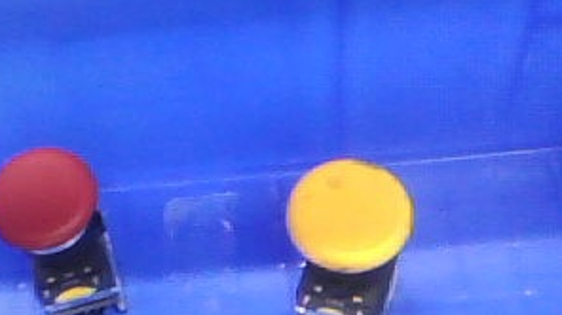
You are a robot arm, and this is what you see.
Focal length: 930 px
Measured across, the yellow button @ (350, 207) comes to 3.8 cm.
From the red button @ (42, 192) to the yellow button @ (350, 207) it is 10.2 cm.
